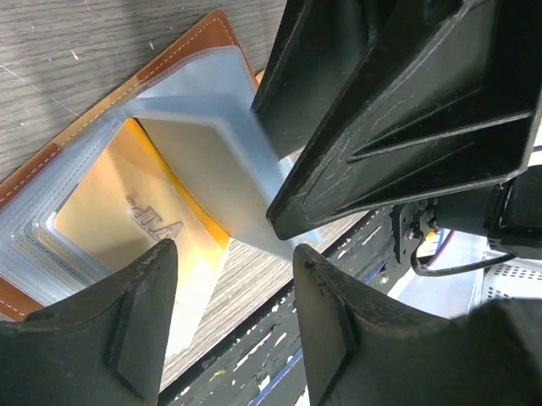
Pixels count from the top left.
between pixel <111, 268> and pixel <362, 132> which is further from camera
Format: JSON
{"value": "pixel <111, 268>"}
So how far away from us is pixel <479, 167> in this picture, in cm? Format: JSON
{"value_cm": 12.1}
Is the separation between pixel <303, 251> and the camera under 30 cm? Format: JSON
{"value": true}
